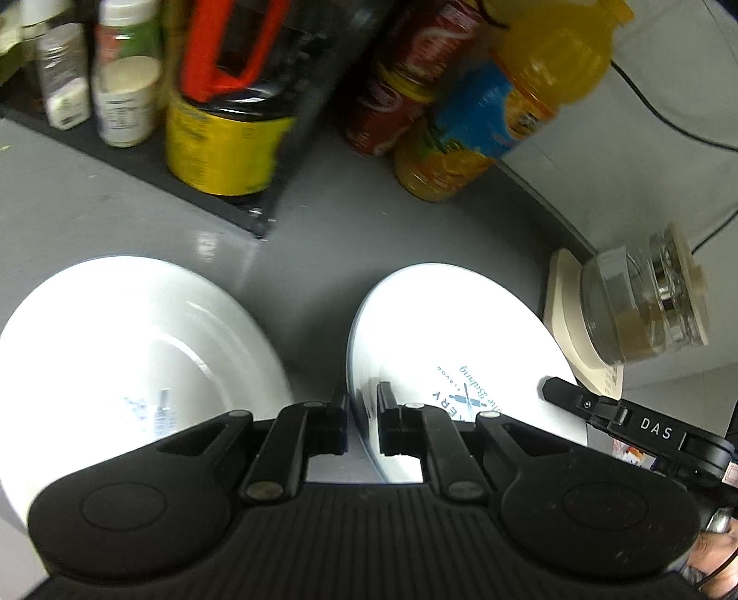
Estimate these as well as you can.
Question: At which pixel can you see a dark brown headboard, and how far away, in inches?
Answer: no dark brown headboard in view

Question: is there a grey counter here
Reply YES or NO.
Answer: YES

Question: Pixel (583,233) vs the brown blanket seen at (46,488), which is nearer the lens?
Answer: not visible

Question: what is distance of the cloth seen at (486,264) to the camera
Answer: no cloth visible

Question: At which pixel can you see a printed plate, and how far away, in inches?
Answer: (461,351), 8.1 inches

